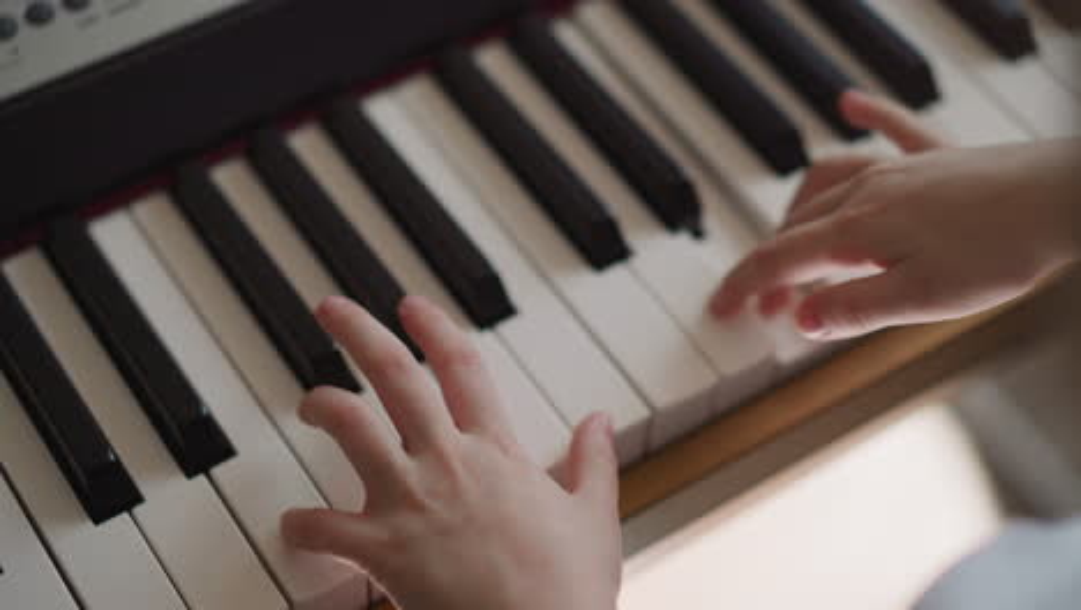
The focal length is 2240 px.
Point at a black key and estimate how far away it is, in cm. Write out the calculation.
Location: (137, 352)
Endpoints: (54, 225), (213, 465)
Size in pixels = sqrt((213 - 54)**2 + (465 - 225)**2) = 288 px
Actual size ~ 8.6 cm
Distance from the camera = focal length * actual size / size in pixels = 2240 * 8.6 / 288 = 66.9 cm
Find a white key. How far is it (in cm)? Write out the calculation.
Location: (617, 280)
Endpoints: (502, 45), (687, 419)
Size in pixels = sqrt((687 - 502)**2 + (419 - 45)**2) = 417 px
Actual size ~ 12.8 cm
Distance from the camera = focal length * actual size / size in pixels = 2240 * 12.8 / 417 = 68.8 cm
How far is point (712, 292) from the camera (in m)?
0.696
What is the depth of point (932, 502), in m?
0.906
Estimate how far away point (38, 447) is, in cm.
65.4
